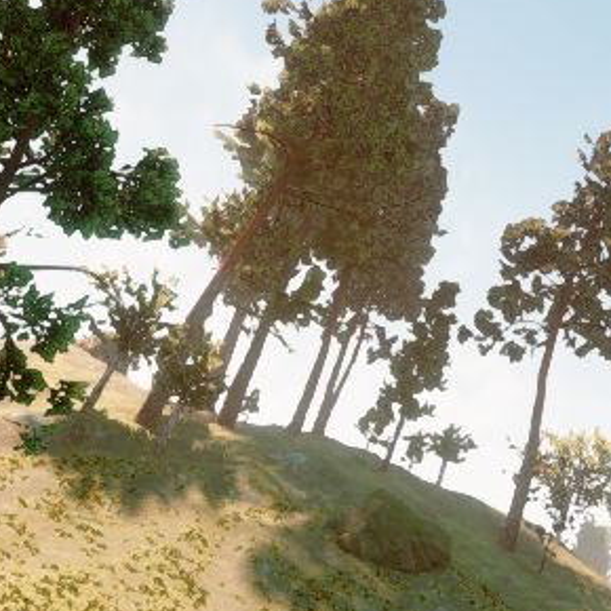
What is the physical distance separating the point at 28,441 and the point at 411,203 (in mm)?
52108

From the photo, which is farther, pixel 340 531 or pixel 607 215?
pixel 607 215

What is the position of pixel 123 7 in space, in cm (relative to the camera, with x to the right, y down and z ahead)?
(-499, -825, 1792)

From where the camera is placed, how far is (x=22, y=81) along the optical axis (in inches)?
635

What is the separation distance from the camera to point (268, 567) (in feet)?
101

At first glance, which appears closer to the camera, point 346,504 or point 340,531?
point 340,531

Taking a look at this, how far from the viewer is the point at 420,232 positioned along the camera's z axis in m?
65.7

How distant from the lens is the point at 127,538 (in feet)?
101

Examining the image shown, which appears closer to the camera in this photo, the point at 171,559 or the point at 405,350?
the point at 171,559

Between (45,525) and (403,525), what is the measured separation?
16914mm

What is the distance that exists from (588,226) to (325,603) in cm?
4271

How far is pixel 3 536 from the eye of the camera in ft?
94.5

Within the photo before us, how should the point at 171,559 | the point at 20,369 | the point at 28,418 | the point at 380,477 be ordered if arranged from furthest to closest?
the point at 380,477, the point at 28,418, the point at 171,559, the point at 20,369

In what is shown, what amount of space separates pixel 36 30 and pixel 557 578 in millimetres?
44419

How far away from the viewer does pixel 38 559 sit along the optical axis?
28.0m

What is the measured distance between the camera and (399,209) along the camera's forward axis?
2415 inches

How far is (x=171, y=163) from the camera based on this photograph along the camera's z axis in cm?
1605

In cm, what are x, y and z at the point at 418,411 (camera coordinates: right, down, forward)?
(878, 792, 5280)

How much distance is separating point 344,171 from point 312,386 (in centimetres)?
1865

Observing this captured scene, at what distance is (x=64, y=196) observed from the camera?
712 inches

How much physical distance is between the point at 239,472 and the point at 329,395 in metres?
25.4

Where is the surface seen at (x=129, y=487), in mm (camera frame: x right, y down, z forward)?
(-8749, 8920, 35177)

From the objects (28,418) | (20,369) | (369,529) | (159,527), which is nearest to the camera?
(20,369)
